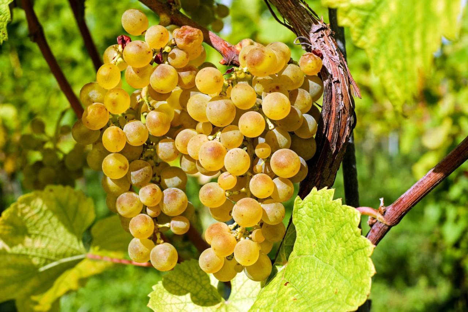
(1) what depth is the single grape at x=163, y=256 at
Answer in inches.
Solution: 14
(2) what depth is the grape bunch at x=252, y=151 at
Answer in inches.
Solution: 13
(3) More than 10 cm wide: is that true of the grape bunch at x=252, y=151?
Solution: Nope.
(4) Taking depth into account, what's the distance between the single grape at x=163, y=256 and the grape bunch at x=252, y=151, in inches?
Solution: 3
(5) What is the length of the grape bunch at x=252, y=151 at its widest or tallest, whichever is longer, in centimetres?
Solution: 12
